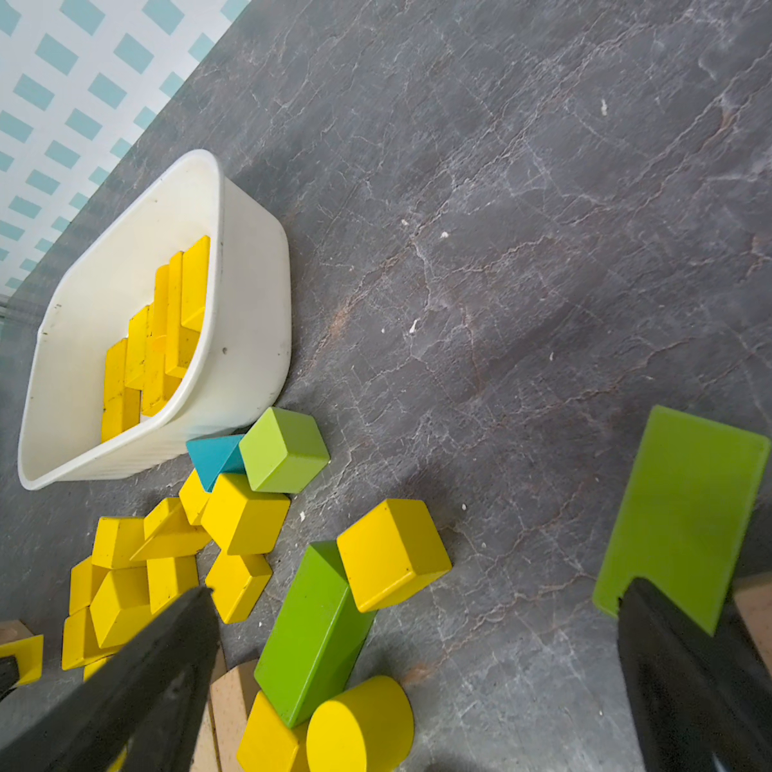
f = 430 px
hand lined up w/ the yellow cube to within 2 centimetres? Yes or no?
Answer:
no
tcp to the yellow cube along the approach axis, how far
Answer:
Approximately 5.7 centimetres.
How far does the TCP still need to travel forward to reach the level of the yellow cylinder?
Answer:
Something like 2.5 centimetres.
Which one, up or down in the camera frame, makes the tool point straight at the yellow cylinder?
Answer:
Down, toward the yellow cylinder.
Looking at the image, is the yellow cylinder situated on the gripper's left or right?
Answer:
I'd say left.
